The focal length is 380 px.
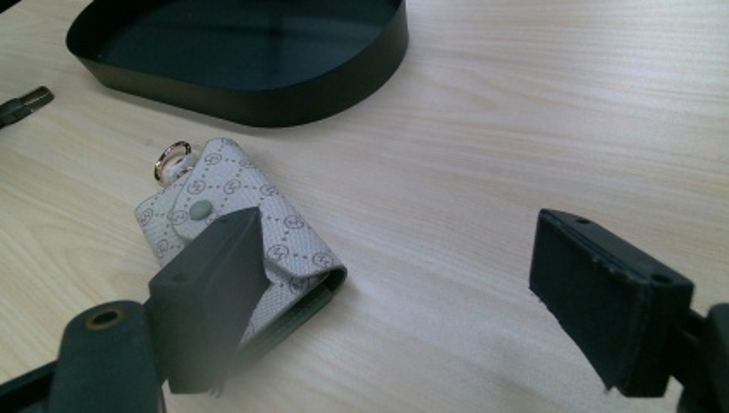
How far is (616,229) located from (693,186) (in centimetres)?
4.0

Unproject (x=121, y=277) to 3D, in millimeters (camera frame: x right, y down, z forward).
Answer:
(-124, 37, 190)

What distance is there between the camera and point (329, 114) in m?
0.226

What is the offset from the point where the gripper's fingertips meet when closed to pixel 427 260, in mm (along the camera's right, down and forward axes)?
(19, 17, 51)

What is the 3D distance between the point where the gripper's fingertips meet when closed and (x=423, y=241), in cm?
6.0

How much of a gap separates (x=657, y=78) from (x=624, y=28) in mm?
45

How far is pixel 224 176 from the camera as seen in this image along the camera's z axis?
0.591 ft

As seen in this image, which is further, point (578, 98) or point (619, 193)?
point (578, 98)

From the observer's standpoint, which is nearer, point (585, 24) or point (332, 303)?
point (332, 303)

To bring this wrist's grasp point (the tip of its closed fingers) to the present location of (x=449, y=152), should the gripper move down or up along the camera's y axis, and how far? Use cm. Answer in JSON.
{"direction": "up", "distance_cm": 3.4}

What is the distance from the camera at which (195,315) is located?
0.067 m

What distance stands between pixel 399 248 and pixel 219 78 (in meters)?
0.195

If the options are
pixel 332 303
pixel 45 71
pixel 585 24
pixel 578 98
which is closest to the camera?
pixel 332 303

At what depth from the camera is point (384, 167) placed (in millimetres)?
197

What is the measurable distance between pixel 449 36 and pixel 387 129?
0.090m

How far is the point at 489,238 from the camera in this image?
16.4cm

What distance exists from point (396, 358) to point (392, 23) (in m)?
0.183

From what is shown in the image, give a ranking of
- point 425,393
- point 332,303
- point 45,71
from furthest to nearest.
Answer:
1. point 45,71
2. point 332,303
3. point 425,393

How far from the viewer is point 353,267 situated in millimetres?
169

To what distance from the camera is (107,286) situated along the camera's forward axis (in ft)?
0.621

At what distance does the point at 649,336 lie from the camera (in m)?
0.063

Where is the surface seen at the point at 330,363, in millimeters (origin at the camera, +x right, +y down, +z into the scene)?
(-13, 62, 148)

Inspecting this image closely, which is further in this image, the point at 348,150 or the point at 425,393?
the point at 348,150

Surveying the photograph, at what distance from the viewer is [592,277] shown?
73mm

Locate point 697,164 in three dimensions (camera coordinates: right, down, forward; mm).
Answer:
(147, -18, 163)

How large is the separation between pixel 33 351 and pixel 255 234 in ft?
0.539

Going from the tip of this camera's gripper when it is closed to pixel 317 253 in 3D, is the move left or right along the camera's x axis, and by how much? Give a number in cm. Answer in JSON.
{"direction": "left", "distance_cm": 2.7}
